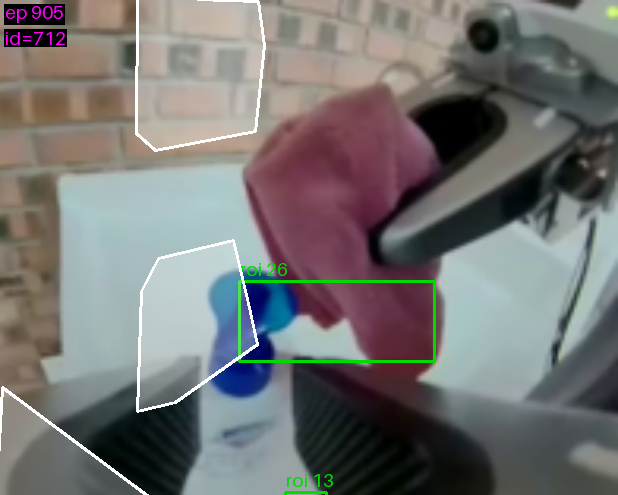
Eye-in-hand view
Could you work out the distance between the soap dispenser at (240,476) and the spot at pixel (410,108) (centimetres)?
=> It comes to 25.2 centimetres.
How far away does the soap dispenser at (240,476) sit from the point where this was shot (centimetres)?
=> It's 20.3 centimetres away.
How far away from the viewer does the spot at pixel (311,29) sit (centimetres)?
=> Roughly 49.0 centimetres from the viewpoint.
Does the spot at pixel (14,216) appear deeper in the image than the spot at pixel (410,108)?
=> yes
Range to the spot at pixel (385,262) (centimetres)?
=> I'd say 14.2 centimetres.
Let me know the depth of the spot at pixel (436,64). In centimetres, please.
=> About 73.2 centimetres from the camera.
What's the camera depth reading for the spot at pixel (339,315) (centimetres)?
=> Approximately 15.7 centimetres.
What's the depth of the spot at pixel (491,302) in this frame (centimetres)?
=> It's about 45.9 centimetres away.
